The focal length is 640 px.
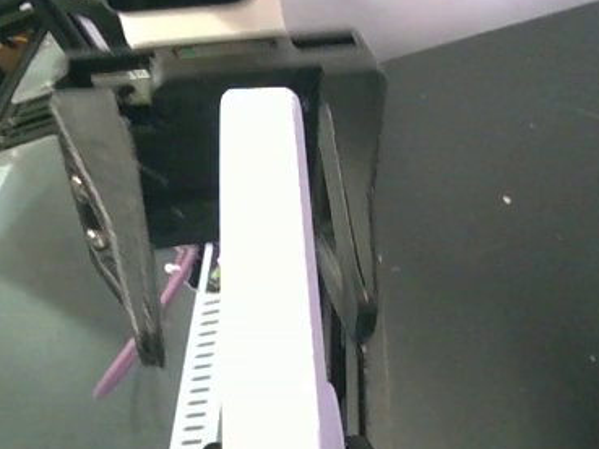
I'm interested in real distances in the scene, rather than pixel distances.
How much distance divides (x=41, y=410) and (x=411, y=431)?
1.089 feet

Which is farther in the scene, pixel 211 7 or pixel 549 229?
pixel 549 229

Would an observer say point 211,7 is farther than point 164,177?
No

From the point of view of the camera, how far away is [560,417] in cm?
40.2

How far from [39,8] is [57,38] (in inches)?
1.53

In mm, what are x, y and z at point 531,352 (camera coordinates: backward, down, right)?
(-438, 88, 158)

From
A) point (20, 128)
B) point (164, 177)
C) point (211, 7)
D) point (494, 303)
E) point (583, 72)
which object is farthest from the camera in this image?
point (20, 128)

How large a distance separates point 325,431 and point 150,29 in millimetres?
190

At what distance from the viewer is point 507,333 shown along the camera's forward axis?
45.4cm

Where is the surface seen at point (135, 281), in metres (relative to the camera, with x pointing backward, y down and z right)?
(-0.154, 0.014, -0.040)

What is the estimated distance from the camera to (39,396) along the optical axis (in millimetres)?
564

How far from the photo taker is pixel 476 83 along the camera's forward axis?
647 mm

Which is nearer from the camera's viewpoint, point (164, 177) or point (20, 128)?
point (164, 177)

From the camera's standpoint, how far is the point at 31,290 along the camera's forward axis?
671 mm

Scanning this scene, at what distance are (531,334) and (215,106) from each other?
332 millimetres

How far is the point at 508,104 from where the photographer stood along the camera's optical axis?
2.004 feet

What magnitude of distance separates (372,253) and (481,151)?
0.45 m

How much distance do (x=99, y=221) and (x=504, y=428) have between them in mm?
333

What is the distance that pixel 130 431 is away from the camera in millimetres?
504

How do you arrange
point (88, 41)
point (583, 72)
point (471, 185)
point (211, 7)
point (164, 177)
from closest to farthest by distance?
1. point (211, 7)
2. point (164, 177)
3. point (471, 185)
4. point (583, 72)
5. point (88, 41)

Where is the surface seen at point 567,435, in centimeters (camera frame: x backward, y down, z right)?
(-39.4, 13.1, 16.6)

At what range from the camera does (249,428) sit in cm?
6.3

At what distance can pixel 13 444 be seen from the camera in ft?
1.76
